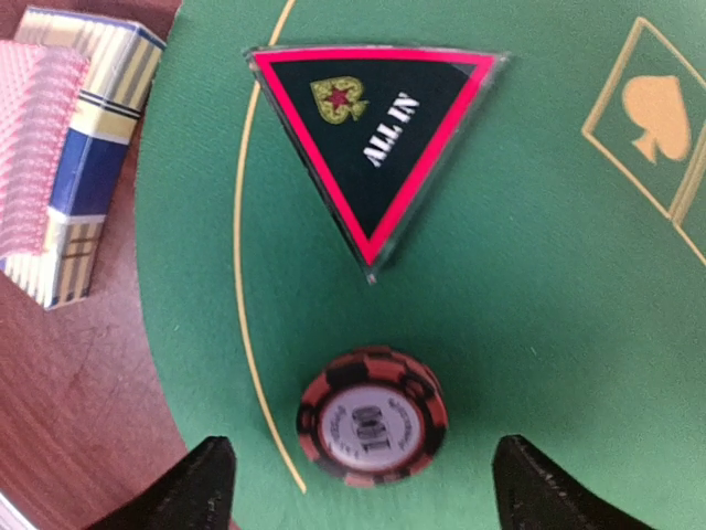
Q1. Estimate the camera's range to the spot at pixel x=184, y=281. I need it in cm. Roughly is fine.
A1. 10 cm

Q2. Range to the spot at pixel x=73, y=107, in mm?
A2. 78 mm

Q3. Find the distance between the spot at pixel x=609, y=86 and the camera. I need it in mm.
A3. 87 mm

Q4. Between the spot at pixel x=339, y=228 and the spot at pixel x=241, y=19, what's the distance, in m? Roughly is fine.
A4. 0.07 m

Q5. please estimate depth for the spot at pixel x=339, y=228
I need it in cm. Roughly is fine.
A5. 9 cm

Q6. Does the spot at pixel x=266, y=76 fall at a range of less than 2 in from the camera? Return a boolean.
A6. False

